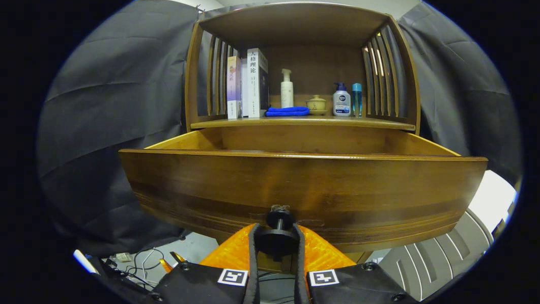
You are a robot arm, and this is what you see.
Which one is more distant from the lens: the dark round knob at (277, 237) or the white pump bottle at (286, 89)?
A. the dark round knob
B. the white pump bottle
B
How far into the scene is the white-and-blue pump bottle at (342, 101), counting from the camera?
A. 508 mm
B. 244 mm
A
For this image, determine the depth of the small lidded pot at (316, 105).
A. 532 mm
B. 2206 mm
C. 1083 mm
A
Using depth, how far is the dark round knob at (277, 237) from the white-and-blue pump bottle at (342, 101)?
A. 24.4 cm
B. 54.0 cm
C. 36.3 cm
B
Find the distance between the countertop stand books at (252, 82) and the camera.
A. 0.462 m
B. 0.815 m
A
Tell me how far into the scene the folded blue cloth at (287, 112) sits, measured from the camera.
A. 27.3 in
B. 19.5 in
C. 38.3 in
B
